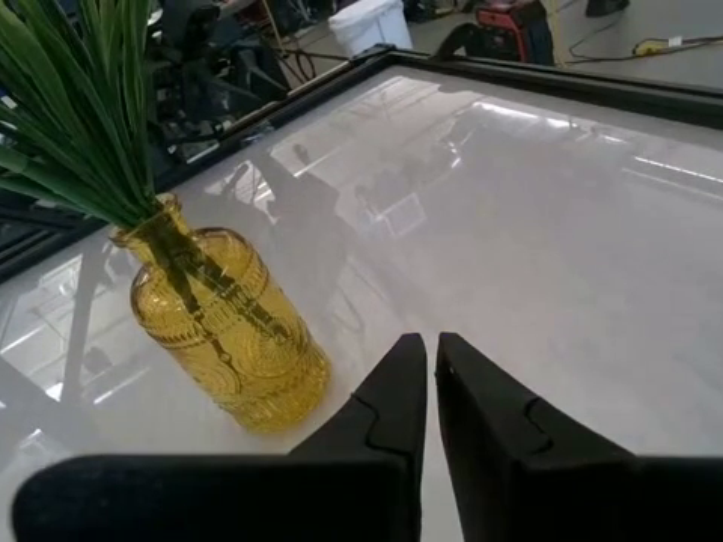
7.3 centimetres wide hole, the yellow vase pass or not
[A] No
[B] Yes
[B]
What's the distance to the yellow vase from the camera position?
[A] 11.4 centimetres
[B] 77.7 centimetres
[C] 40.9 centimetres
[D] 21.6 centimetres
[D]
